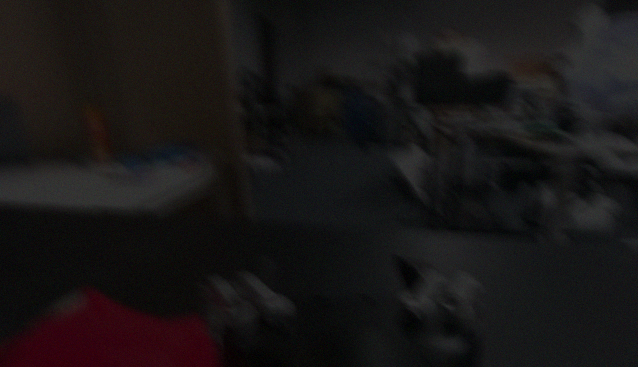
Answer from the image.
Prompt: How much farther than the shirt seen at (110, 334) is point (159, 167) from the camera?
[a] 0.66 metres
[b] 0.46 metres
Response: [a]

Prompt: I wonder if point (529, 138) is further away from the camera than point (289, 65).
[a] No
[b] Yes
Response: [a]

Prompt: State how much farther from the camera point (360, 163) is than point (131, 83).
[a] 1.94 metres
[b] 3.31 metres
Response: [b]

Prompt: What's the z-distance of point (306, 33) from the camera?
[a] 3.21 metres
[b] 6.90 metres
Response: [b]

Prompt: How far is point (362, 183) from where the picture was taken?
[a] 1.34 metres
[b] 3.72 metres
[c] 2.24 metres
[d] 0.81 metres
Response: [b]

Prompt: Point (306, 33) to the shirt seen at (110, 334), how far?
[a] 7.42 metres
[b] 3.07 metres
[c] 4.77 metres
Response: [a]

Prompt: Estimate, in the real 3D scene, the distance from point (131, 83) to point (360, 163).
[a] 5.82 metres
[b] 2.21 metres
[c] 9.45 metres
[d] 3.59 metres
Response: [d]

